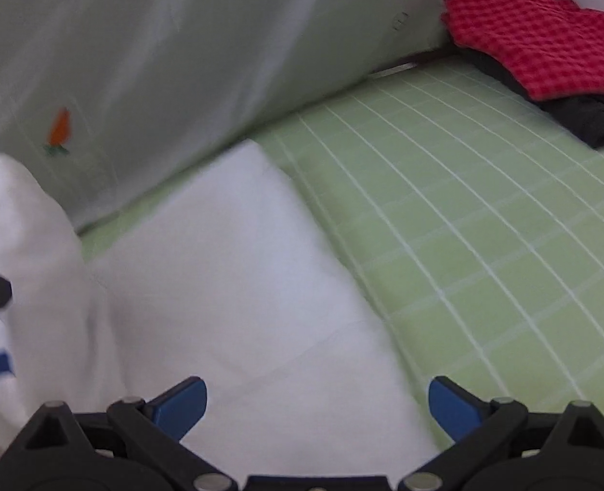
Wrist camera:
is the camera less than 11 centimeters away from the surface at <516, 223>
No.

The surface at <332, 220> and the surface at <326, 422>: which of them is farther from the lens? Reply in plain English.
Between the surface at <326, 422> and the surface at <332, 220>, the one that lies farther from the camera is the surface at <332, 220>.

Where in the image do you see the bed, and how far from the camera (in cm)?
<506, 227>, 21.8 centimeters

